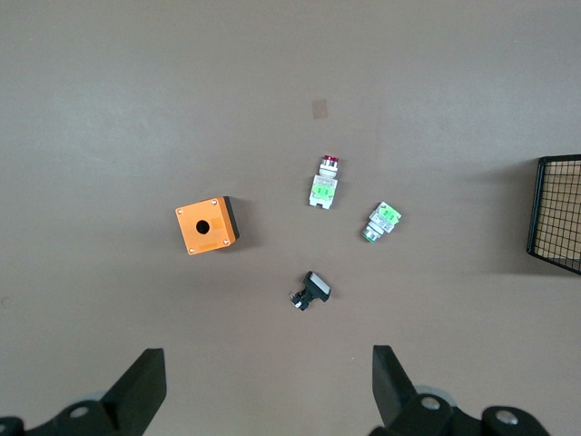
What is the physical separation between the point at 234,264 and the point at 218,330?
0.421 feet

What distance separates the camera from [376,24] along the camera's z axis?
54.1 cm

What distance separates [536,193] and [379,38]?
13.71 inches

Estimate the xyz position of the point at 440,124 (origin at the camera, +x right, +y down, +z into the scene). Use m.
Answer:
(0.234, -0.154, 0.555)

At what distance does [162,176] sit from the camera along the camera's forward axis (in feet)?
1.99

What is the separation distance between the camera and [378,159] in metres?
0.57

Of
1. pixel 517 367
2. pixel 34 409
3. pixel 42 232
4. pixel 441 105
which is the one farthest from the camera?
pixel 34 409

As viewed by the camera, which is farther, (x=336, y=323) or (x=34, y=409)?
(x=34, y=409)

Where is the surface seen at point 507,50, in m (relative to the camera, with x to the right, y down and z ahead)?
(0.326, -0.261, 0.530)

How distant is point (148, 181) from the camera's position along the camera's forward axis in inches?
24.01

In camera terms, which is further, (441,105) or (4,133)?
(4,133)

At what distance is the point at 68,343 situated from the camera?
0.67 meters

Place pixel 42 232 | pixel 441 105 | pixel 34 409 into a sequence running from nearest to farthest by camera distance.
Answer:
pixel 441 105, pixel 42 232, pixel 34 409

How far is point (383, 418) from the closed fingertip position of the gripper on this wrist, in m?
0.06

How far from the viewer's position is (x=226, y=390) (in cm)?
65.7

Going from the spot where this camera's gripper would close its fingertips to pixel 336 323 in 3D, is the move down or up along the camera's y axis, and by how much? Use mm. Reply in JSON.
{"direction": "down", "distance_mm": 117}

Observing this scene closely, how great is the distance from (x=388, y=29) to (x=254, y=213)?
0.36 m

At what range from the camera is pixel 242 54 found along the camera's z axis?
565 millimetres

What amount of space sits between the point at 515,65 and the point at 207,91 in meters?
0.48

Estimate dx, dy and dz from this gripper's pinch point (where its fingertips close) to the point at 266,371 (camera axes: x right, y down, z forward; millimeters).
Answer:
(-39, 213, 480)

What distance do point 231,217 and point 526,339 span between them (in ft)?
1.78

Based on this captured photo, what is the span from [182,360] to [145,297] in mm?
137

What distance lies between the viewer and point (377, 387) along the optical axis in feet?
0.47

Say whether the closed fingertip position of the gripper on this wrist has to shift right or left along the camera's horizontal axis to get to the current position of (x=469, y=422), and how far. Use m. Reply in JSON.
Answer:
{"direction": "right", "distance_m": 0.062}

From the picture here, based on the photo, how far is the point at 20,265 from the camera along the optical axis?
2.148 feet

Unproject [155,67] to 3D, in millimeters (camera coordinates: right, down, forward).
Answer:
(-228, -256, 580)
